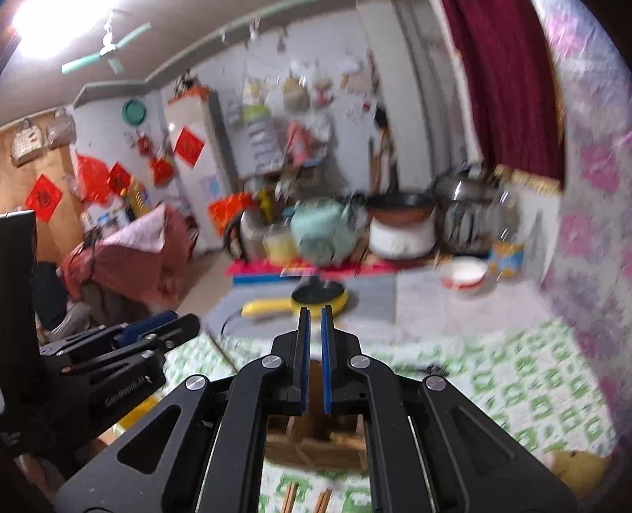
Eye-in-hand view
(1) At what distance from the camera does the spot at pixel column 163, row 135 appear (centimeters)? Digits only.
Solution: 226.4
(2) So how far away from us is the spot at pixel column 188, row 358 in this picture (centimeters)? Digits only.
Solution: 51.0
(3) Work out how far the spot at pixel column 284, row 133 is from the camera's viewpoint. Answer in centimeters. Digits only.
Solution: 209.4
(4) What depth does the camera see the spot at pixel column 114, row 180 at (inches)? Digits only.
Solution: 71.4
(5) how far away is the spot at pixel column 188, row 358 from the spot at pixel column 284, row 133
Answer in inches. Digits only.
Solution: 83.1
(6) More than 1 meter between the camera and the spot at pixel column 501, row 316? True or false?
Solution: false
